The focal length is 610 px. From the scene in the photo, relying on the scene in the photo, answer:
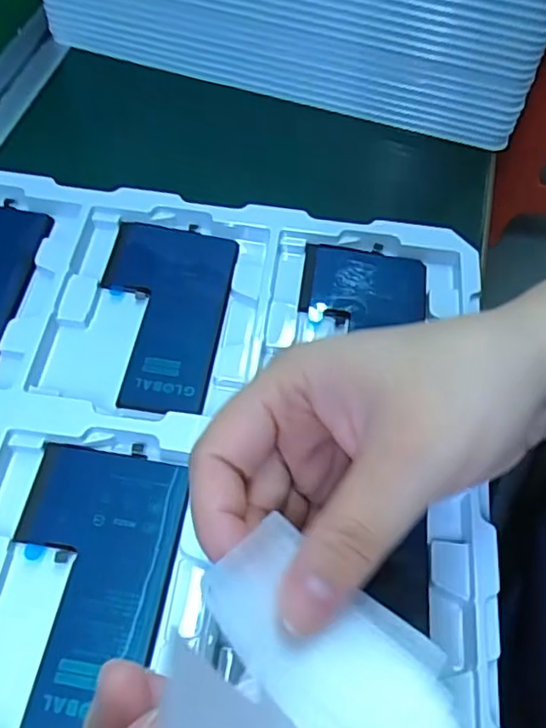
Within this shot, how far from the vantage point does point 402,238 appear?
13.07 inches

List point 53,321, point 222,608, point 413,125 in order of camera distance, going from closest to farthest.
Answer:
point 222,608 → point 53,321 → point 413,125

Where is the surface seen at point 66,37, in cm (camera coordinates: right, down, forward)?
(-14.5, -22.9, 43.9)

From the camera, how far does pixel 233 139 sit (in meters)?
0.53

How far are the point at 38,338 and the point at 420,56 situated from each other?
27.2 centimetres

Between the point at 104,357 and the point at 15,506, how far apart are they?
80 mm

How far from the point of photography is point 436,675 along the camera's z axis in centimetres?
16.2

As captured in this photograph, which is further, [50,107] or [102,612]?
[50,107]

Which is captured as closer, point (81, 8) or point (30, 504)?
point (30, 504)

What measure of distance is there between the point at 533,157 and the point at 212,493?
3.752 feet

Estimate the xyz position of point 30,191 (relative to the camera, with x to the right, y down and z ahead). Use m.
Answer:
(-0.133, -0.094, 0.340)

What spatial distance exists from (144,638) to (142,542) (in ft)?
0.12

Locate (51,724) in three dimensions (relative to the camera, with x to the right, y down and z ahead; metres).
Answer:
(-0.078, 0.128, 0.213)

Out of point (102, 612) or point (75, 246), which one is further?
point (75, 246)

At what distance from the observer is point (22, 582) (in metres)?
0.24

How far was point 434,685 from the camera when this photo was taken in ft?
0.53

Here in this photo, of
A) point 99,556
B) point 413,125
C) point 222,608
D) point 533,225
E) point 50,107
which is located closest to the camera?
point 222,608

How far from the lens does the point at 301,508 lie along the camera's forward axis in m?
0.21

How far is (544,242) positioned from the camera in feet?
4.26

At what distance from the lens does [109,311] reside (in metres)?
0.31

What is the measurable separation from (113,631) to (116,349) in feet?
0.42

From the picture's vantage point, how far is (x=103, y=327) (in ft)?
1.00

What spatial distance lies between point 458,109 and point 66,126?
33.4cm
